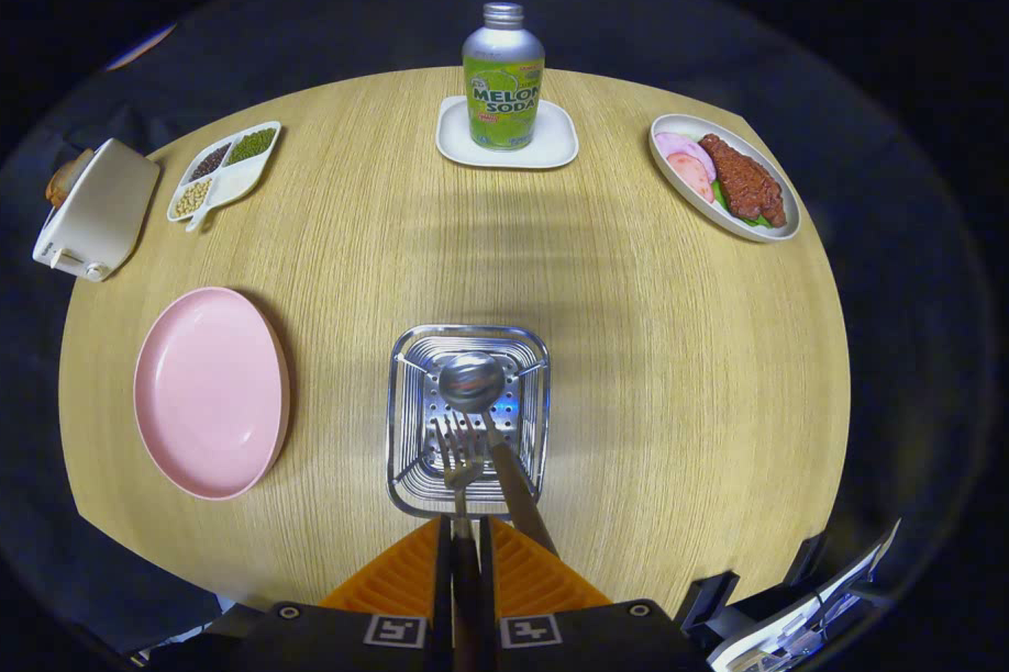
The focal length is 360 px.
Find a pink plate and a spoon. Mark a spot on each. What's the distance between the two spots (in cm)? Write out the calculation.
Pink plate: pixel (211, 390), depth ≈ 27.3 cm
Spoon: pixel (472, 382), depth ≈ 25.7 cm
Gap in the image plane ≈ 24.1 cm
Depth gap = 27.3 − 25.7 = 1.6 cm
Total distance = √(gap in the image plane² + depth gap²) = √(24.1² + 1.6²) = 24.2 cm
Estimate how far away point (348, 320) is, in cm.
27.8
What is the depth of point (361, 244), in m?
0.281
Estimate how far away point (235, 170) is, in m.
0.283
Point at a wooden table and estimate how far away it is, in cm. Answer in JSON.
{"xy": [689, 384], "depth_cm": 25.4}
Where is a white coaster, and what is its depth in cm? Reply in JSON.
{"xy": [558, 143], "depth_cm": 27.1}
